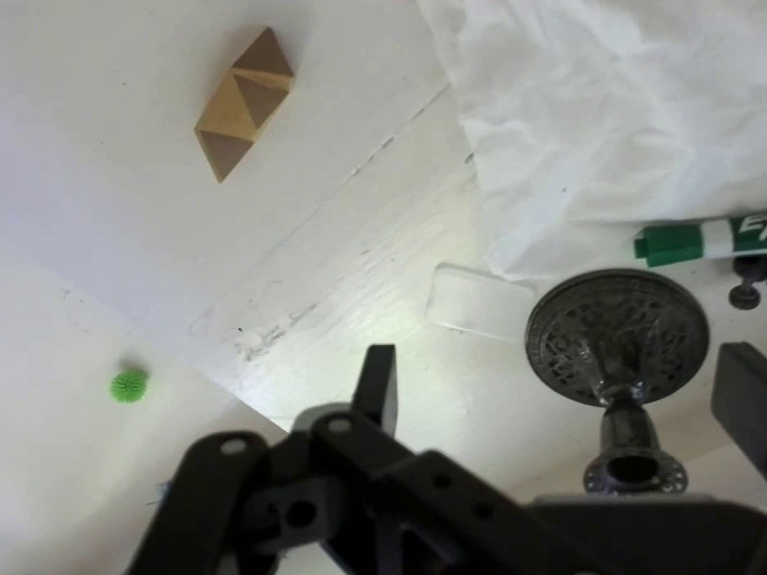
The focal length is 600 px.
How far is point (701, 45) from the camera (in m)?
0.219
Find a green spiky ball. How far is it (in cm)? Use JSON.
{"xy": [128, 385], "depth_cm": 76.8}
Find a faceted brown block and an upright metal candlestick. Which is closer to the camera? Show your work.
Faceted brown block: at (244, 105), depth: about 24.7 cm
Upright metal candlestick: at (618, 375), depth: about 28.7 cm
Comparison: 24.7 < 28.7
Closer: faceted brown block
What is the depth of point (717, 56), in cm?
22.1
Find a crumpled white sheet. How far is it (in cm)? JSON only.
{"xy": [679, 112], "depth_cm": 23.4}
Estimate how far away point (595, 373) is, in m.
0.300
